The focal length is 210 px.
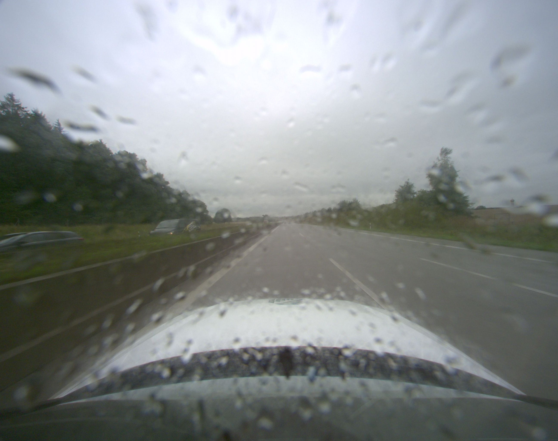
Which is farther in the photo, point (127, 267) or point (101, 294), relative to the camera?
point (127, 267)

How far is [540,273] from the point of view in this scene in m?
5.68

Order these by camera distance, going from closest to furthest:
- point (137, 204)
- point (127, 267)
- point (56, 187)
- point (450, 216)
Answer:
point (127, 267) < point (450, 216) < point (56, 187) < point (137, 204)

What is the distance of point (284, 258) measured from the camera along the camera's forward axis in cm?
856

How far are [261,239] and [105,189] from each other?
162ft

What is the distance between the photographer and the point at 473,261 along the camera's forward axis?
7.52 metres

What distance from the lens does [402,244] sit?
12.5 metres

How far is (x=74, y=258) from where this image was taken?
150 inches

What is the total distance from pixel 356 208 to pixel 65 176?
71521mm

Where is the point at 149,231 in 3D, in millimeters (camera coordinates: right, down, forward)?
(-25532, 2329, 40105)

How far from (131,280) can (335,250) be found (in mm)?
8725

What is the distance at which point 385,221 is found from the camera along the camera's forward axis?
36111 mm

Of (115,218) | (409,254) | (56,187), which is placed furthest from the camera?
(115,218)

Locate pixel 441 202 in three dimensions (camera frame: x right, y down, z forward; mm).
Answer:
(23880, -2489, 31510)

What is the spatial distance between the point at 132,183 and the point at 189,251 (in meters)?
62.3

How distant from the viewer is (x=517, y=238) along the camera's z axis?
13995 millimetres

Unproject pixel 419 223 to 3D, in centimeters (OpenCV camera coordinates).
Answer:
(1857, 59, 2836)

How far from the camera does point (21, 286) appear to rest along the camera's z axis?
231 centimetres

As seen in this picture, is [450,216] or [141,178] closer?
[450,216]

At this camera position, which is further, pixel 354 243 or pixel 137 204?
pixel 137 204

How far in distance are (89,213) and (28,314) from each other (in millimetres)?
51329

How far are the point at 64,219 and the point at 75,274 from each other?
47901 mm

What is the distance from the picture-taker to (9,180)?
3041 centimetres
